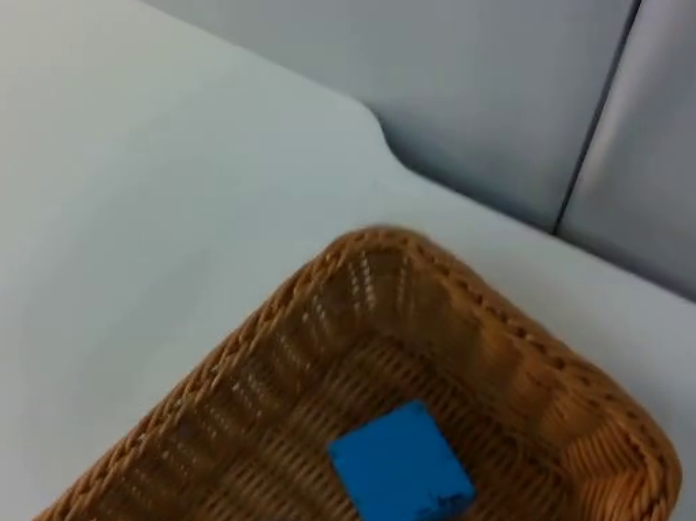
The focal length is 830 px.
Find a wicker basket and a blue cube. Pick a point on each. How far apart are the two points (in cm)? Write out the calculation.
Wicker basket: pixel (384, 322), depth ~ 44.5 cm
Blue cube: pixel (405, 482), depth ~ 37.1 cm
Difference across the image ~ 7.4 cm
Depth difference = 44.5 - 37.1 = 7.4 cm
Straight-line distance = sqrt(difference across the image**2 + depth difference**2) = sqrt(7.4**2 + 7.4**2) = 10.5 cm
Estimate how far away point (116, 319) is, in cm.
49.5
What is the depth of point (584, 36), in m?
0.367
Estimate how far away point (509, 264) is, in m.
0.462
